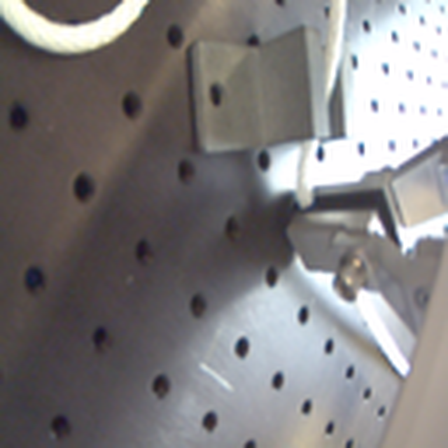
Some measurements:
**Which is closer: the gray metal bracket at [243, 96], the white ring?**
the white ring

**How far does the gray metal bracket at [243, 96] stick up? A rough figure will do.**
3 centimetres

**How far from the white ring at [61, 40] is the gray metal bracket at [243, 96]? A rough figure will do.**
7 centimetres

